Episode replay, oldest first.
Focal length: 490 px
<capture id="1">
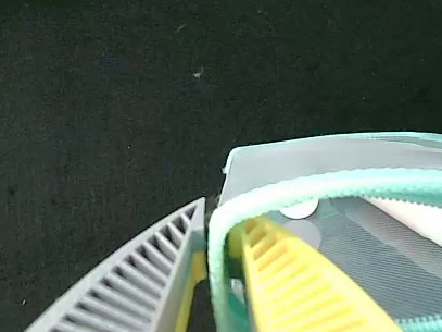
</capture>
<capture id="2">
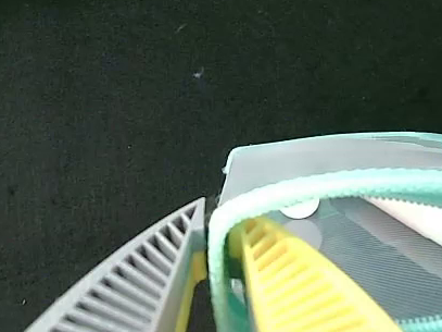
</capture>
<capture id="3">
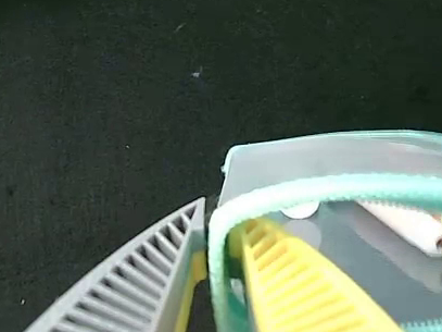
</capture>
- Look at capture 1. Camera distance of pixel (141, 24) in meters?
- 0.359 meters
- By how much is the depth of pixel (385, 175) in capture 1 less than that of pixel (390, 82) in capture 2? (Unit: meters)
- 0.208 meters
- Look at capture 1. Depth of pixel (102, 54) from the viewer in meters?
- 0.353 meters
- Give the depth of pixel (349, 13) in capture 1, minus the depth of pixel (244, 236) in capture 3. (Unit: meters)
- 0.223 meters
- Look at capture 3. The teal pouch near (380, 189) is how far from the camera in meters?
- 0.109 meters
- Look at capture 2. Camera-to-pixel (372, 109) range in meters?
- 0.308 meters
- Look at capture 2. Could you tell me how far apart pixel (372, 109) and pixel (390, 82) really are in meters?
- 0.025 meters
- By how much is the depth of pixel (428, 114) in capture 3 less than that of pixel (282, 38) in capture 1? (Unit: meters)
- 0.062 meters
